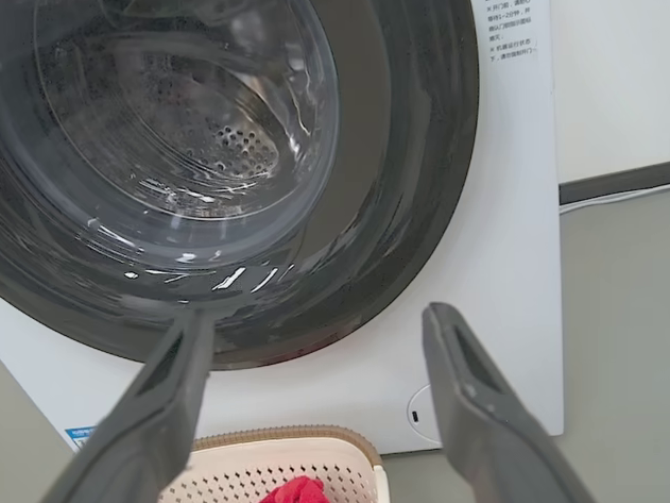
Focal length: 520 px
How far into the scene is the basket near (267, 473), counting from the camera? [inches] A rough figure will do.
21 in
